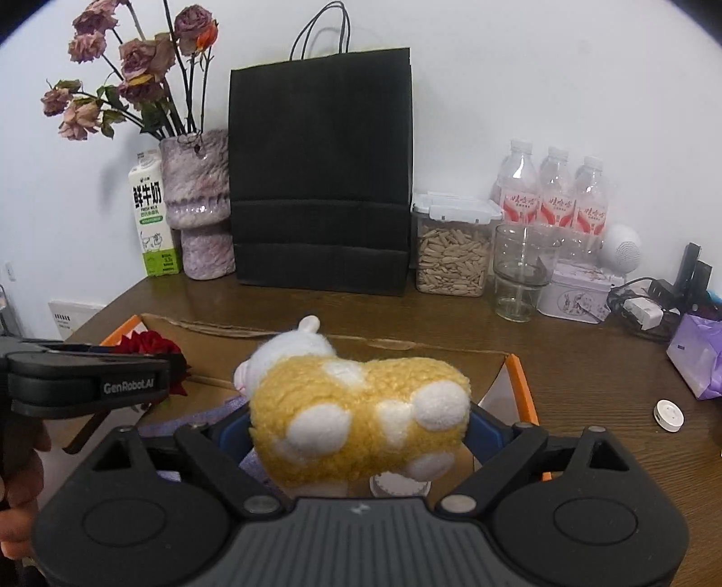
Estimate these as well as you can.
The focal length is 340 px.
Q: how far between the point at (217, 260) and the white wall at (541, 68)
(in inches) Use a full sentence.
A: Measured point to point, the point at (217, 260) and the white wall at (541, 68) are 24.0 inches apart.
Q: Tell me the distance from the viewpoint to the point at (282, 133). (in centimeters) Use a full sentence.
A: The z-distance from the camera to the point at (282, 133) is 38.3 centimeters.
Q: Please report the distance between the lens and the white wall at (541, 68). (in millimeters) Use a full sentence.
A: The white wall at (541, 68) has a depth from the camera of 344 millimeters.
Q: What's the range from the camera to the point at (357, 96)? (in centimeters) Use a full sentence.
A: In camera coordinates, the point at (357, 96) has a depth of 34.0 centimeters.
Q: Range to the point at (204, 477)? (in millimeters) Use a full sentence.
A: The point at (204, 477) is at a depth of 64 millimeters.
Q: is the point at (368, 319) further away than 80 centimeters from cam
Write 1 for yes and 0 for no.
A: 0
